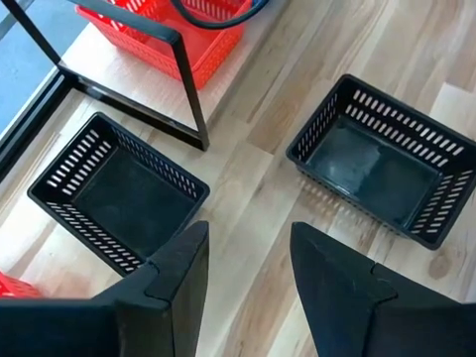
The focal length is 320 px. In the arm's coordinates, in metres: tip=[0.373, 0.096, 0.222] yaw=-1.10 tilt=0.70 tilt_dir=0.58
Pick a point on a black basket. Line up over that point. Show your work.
Black basket: at (370, 148)
Where the gripper would land: (259, 276)
Offset right in the picture ~ 0.131 m
Offset up in the picture ~ 0.139 m
Picture right, in the arm's axes = (cos(yaw), sin(yaw)) = (cos(-1.10), sin(-1.10)) = (0.454, -0.891)
Picture up, in the arm's axes = (-sin(yaw), cos(yaw)) = (0.891, 0.454)
Move = offset right * picture right + offset up * picture up = 0.131 * (0.454, -0.891) + 0.139 * (0.891, 0.454) = (0.183, -0.054) m
New position = tip + move = (0.373, 0.096) + (0.183, -0.054) = (0.556, 0.042) m
Distance to move = sqrt(0.183**2 + (-0.054)**2) = 0.191 m
Lined up to begin with (within 0.02 m)? 0.191 >= 0.02, so no
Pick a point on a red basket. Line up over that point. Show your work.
Red basket: at (155, 50)
Where the gripper would land: (259, 276)
Offset right in the picture ~ -0.090 m
Offset up in the picture ~ 0.201 m
Picture right, in the arm's axes = (cos(yaw), sin(yaw)) = (cos(-1.10), sin(-1.10)) = (0.454, -0.891)
Picture up, in the arm's axes = (-sin(yaw), cos(yaw)) = (0.891, 0.454)
Move = offset right * picture right + offset up * picture up = -0.090 * (0.454, -0.891) + 0.201 * (0.891, 0.454) = (0.138, 0.171) m
New position = tip + move = (0.373, 0.096) + (0.138, 0.171) = (0.511, 0.267) m
Distance to move = sqrt(0.138**2 + 0.171**2) = 0.220 m
Lined up to begin with (within 0.02 m)? 0.220 >= 0.02, so no
